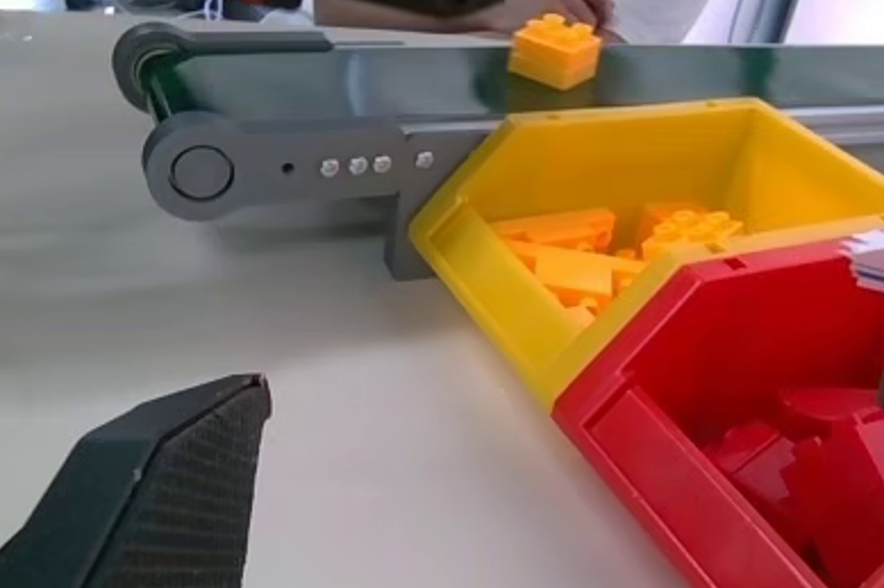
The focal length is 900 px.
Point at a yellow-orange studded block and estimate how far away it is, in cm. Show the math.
Pixel: (557, 55)
Endpoints: (514, 37), (596, 64)
Span in the image = sqrt((596 - 514)^2 + (64 - 37)^2) = 86 px
Real span ≈ 4.2 cm
Depth = focal length * real span / span in the image = 900 * 4.2 / 86 = 44.0 cm
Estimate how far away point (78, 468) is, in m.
0.073
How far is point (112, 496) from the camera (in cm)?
6.9
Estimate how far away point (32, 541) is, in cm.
6.6
